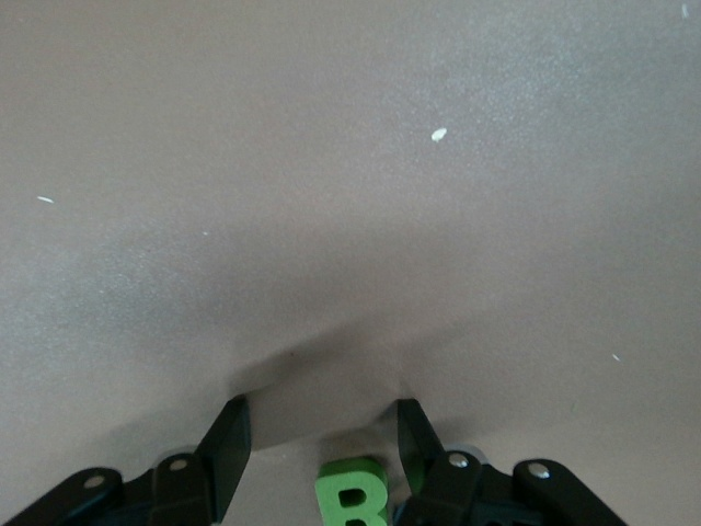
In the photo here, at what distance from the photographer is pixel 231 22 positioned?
13.7 cm

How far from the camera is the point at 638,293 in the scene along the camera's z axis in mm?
142

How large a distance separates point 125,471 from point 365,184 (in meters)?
0.140

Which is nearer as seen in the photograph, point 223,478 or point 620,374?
point 223,478

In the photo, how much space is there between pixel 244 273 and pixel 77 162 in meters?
0.069

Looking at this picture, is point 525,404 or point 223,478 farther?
point 525,404

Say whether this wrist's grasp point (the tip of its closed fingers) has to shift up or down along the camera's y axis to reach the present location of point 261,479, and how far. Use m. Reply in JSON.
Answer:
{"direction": "down", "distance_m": 0.021}

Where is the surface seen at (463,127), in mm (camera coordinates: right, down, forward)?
(36, -45, 138)

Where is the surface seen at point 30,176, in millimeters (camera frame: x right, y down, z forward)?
(-113, -31, 146)

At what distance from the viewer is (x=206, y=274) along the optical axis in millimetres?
148

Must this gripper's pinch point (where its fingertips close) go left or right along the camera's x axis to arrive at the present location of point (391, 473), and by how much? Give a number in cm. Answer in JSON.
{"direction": "right", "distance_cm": 2.5}

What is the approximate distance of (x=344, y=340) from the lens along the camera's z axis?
0.148 m

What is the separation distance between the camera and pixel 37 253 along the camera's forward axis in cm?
15.0

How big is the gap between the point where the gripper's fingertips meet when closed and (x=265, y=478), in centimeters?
3.0

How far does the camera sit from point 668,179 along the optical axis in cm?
13.8

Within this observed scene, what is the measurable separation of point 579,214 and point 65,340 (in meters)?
0.187

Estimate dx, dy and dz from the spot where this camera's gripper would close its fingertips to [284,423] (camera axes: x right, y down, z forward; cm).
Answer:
(-1.4, -0.2, -1.0)

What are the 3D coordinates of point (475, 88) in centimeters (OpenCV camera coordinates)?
(4.0, -5.7, 13.6)

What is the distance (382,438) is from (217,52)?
14.5cm

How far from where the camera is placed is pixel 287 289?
147mm

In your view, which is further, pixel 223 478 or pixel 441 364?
pixel 441 364

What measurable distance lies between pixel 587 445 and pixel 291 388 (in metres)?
0.108

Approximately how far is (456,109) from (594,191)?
53mm

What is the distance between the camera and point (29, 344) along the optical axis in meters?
0.155

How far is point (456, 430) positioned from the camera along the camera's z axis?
0.151 meters
